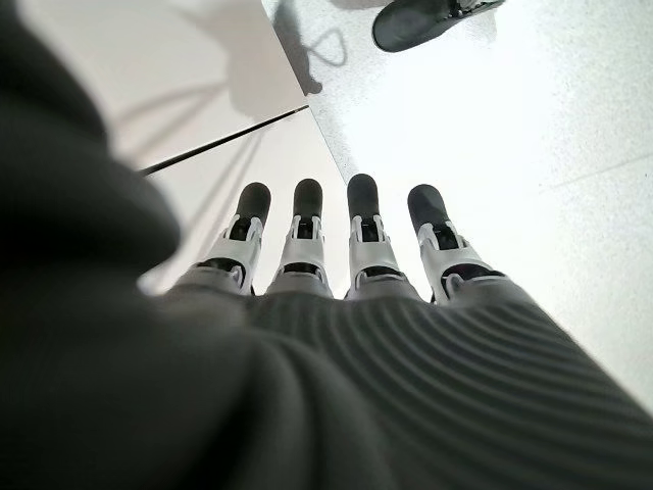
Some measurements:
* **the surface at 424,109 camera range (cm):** 40
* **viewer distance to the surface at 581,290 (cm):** 48
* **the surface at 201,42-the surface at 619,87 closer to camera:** surface at 201,42
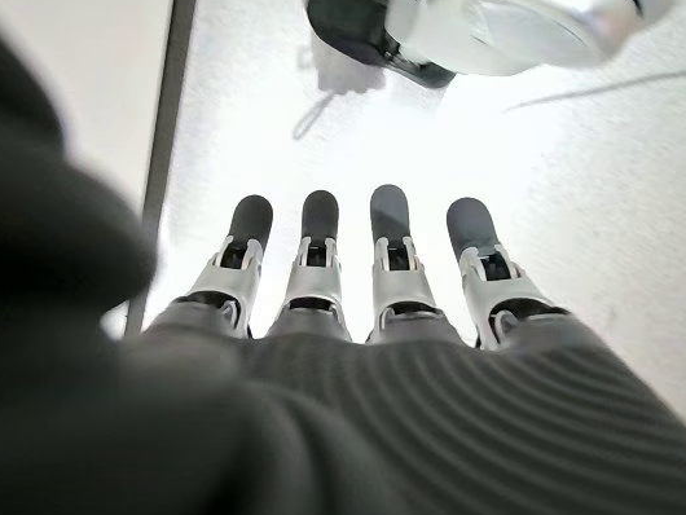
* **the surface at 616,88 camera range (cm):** 39
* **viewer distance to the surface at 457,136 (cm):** 41
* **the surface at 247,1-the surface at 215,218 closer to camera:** surface at 247,1
